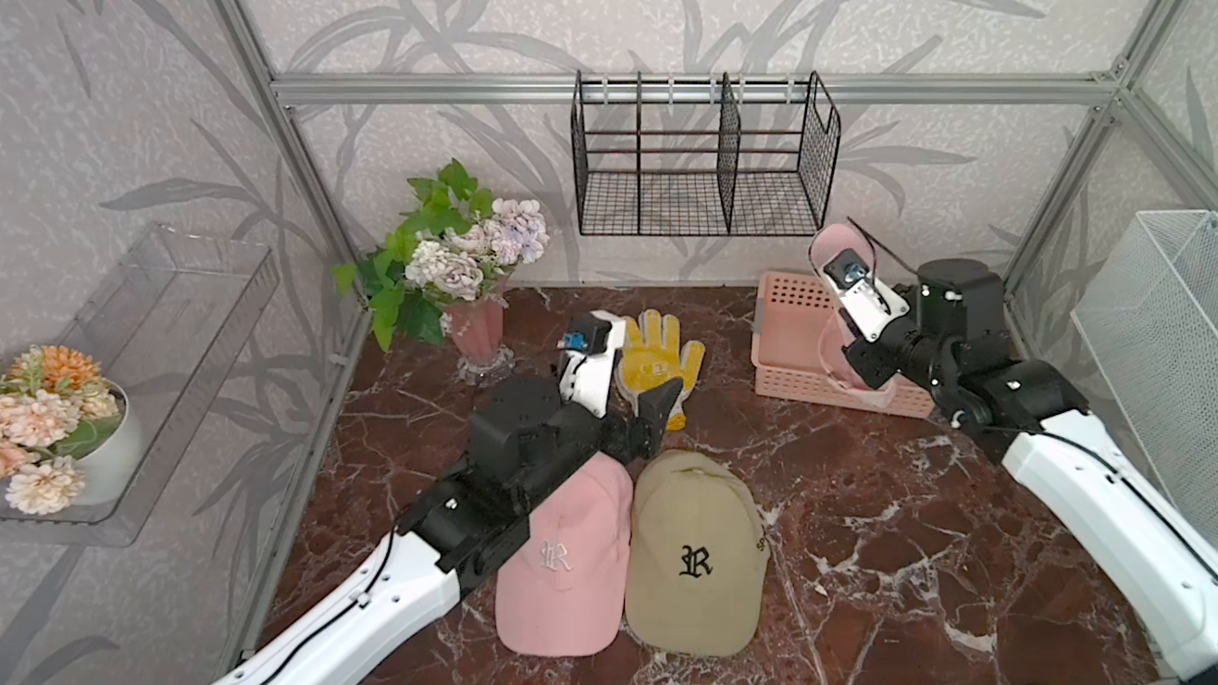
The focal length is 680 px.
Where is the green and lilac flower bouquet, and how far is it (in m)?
(456, 243), 0.866 m
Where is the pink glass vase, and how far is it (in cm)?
(485, 360), 107.1 cm
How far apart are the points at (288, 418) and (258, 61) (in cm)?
51.2
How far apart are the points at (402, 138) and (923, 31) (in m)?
0.77
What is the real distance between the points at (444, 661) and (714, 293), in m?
0.72
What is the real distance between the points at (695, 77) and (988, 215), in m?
0.57
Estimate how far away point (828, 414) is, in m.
1.06
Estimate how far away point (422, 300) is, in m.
0.85
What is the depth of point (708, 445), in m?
1.03
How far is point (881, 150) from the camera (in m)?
1.07
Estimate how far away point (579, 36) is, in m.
0.93
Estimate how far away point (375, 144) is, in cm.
104.3
